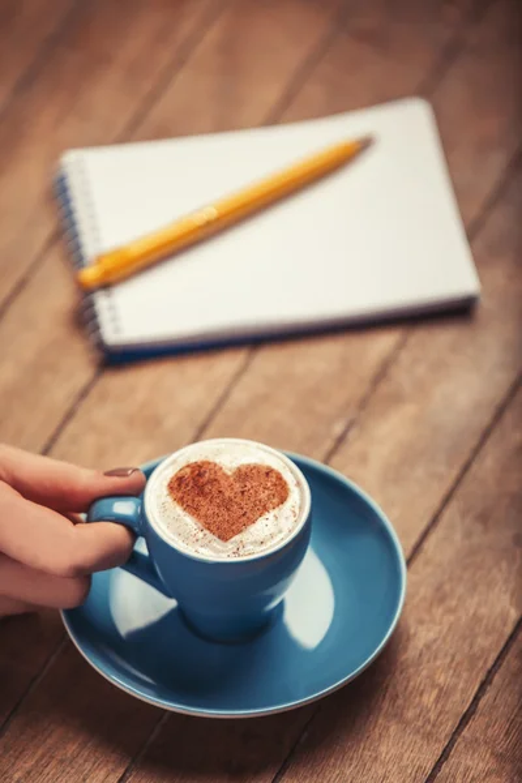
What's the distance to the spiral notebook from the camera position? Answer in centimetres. 89.6
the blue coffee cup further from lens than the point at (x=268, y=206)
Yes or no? No
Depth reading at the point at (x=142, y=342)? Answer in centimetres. 85.7
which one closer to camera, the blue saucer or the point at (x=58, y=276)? blue saucer
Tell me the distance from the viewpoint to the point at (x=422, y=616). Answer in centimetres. 75.9
